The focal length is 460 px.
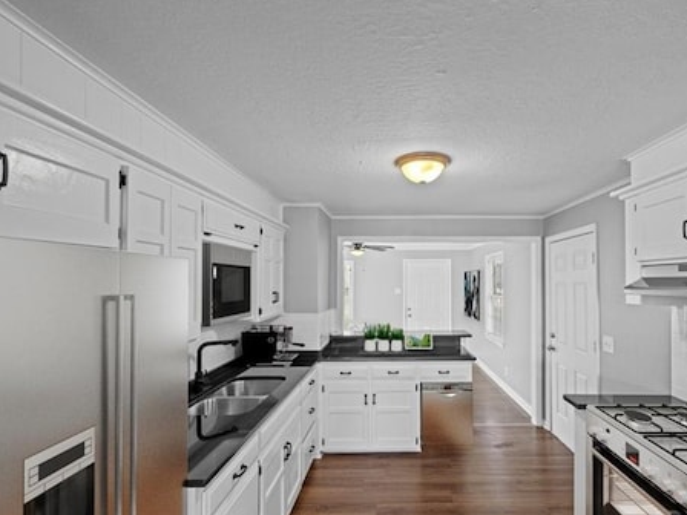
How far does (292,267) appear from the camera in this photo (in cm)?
449

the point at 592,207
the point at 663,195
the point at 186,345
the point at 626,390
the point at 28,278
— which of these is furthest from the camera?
the point at 592,207

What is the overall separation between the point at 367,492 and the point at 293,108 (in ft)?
9.17

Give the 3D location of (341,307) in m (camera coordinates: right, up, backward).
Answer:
(-0.01, -0.60, -5.42)

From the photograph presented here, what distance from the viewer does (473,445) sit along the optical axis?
422 cm

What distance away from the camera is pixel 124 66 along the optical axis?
1.72 m

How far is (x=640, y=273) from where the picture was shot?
7.81 feet

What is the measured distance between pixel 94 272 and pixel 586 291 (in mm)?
3933

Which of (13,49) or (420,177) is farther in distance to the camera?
(420,177)

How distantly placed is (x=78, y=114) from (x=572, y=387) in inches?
169

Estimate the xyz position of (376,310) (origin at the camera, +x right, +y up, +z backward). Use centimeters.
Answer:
(68, -106, -894)

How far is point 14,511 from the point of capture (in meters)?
0.94

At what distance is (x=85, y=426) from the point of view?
115 cm

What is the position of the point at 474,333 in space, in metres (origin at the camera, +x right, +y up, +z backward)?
(2.46, -1.42, -8.22)

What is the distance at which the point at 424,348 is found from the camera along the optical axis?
4.69 meters

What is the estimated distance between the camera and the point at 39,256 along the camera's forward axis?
3.40 ft

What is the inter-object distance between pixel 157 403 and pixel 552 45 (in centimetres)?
168

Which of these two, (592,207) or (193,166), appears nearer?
(193,166)

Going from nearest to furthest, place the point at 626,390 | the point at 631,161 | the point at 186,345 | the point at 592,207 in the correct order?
the point at 186,345 < the point at 631,161 < the point at 626,390 < the point at 592,207

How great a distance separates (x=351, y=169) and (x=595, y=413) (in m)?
2.07

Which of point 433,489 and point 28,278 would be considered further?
point 433,489

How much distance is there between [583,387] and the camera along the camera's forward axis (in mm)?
3899

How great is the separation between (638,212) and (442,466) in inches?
102
